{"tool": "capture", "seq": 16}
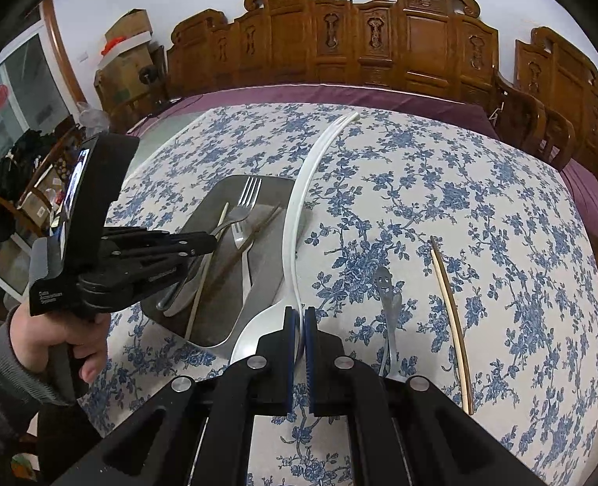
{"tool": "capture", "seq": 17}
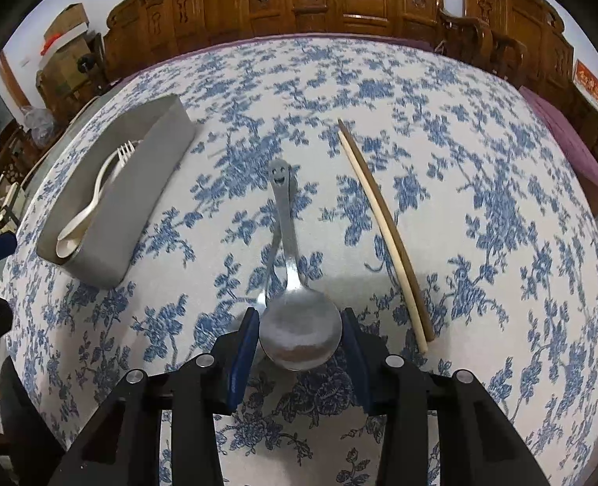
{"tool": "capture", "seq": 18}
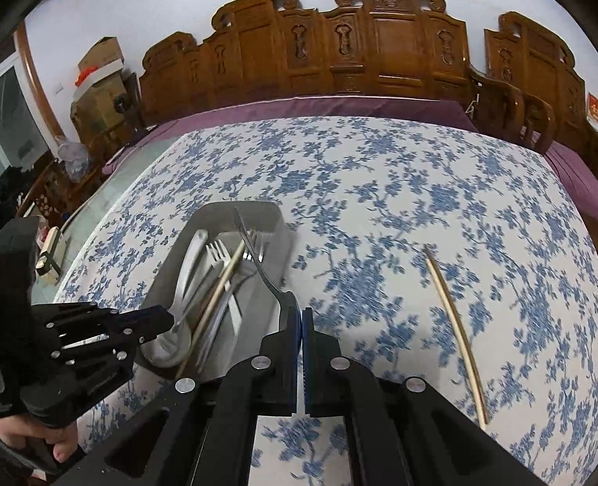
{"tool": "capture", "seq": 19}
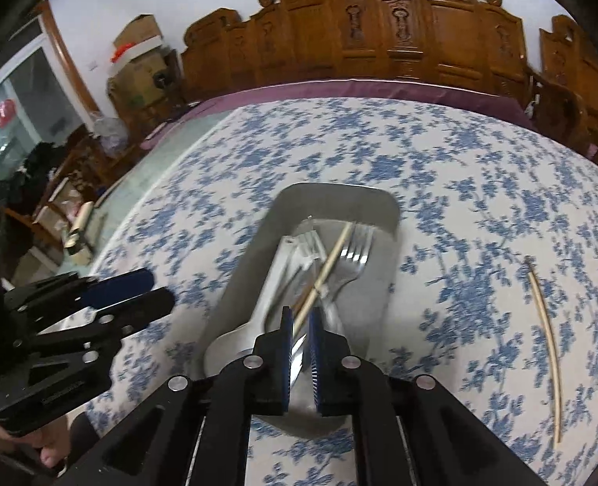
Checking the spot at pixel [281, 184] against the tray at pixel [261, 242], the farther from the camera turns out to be the spot at pixel [281, 184].
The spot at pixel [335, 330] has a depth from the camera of 19.1 cm.
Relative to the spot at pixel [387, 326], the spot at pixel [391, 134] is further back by 17.2 cm.
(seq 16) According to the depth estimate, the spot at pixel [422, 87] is 84.3 cm from the camera.
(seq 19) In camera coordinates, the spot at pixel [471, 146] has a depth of 30.2 cm.
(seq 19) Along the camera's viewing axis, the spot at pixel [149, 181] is 51.8 cm out.
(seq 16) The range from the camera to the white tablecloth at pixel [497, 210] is 27.7 cm.
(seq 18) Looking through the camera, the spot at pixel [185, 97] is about 126.2 cm away.
